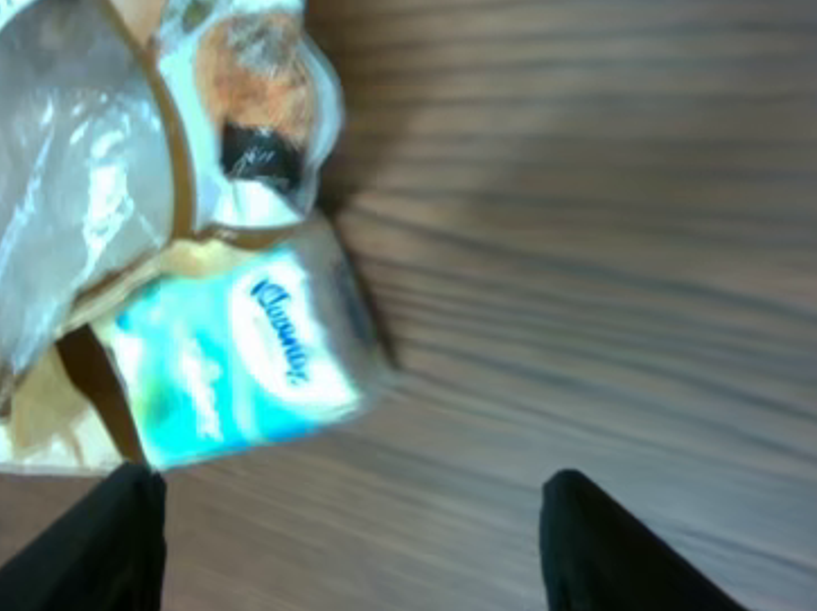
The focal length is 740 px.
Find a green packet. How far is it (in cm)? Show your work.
Location: (244, 348)
Edge pixels: (213, 276), (279, 439)
Size in pixels = √((279 − 213)² + (439 − 276)²) = 176 px
Physical size ≈ 4.6 cm
Distance = focal length × physical size ÷ size in pixels = 740 × 4.6 ÷ 176 = 19.3 cm
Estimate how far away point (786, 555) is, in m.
0.169
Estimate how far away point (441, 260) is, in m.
0.187
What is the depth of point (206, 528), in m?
0.252
